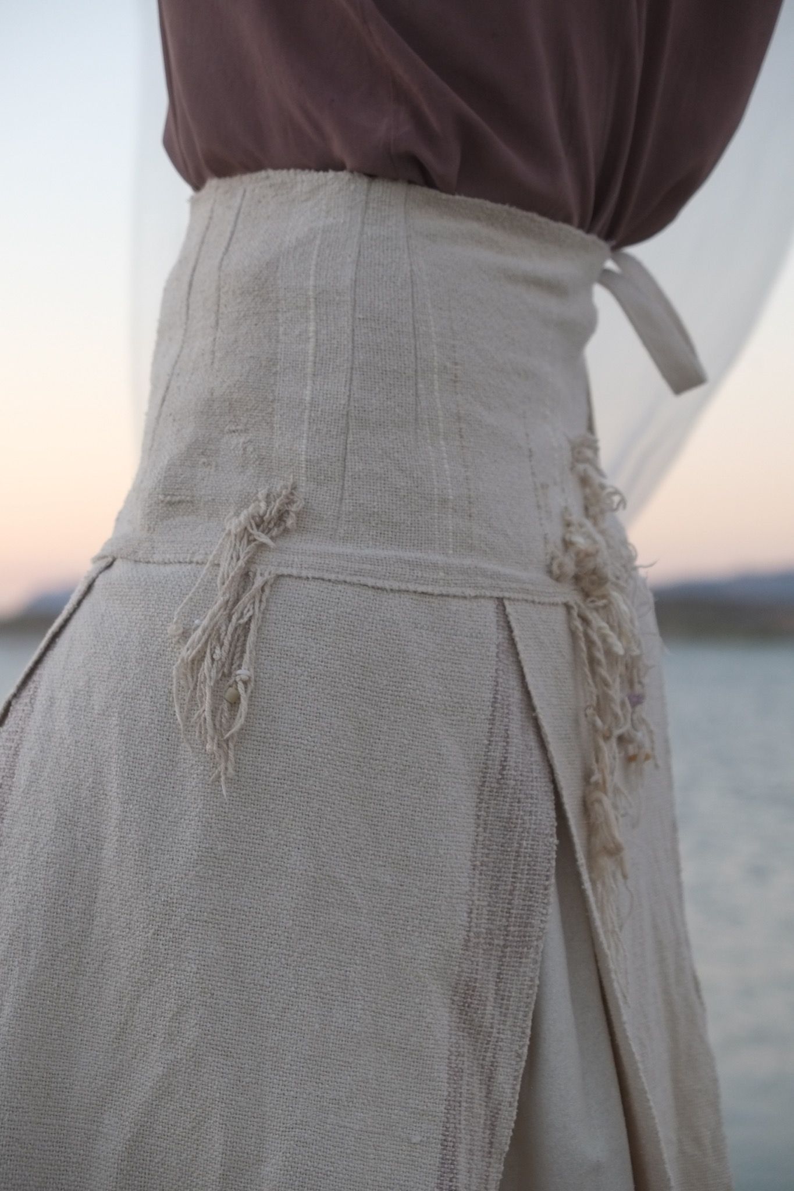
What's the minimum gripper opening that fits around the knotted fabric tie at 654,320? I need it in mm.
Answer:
29
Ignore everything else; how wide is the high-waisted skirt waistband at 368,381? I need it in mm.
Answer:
245
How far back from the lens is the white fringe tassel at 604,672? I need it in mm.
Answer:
946
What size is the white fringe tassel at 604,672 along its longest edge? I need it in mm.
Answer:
312
